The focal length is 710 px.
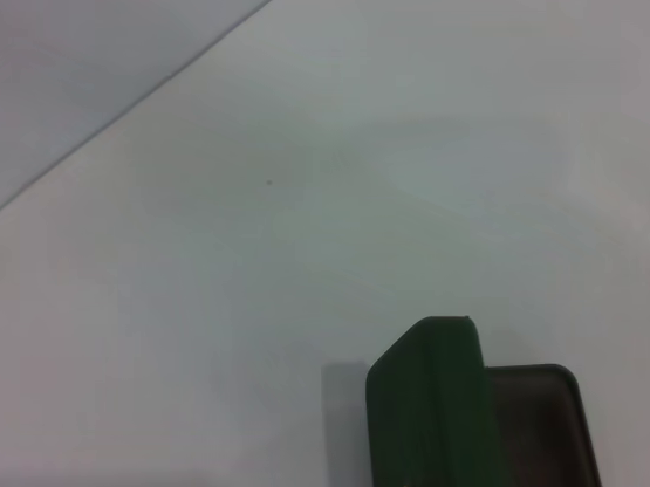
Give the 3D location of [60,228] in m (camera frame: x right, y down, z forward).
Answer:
(-0.117, -0.006, 0.314)

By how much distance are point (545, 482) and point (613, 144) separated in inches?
6.32

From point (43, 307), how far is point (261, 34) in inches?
6.69

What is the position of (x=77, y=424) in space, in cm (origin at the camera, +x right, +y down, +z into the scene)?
(-9.6, 7.0, 27.6)

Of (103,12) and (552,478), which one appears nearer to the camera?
(552,478)

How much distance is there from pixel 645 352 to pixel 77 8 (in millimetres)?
264

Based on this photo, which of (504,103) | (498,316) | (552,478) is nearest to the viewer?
(552,478)

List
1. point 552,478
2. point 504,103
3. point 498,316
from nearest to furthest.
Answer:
point 552,478 → point 498,316 → point 504,103

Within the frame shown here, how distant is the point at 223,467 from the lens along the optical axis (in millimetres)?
268

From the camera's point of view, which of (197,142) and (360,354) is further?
(197,142)

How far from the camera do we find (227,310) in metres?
0.30

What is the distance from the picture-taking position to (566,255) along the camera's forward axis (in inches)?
12.12

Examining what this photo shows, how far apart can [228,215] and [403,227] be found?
78 mm

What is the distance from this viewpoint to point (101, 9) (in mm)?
294

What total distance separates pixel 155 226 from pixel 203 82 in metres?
0.08

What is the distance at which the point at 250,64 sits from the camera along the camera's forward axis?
1.159ft

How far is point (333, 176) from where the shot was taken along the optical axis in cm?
32.6

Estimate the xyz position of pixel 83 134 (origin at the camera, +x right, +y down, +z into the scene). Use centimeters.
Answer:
(-11.3, -5.1, 33.4)

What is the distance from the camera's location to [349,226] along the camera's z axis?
1.030 feet

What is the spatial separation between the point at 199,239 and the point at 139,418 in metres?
0.08

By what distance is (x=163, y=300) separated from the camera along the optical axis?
29.9 cm

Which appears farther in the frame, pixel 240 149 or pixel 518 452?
pixel 240 149

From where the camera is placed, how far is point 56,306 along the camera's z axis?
298 mm
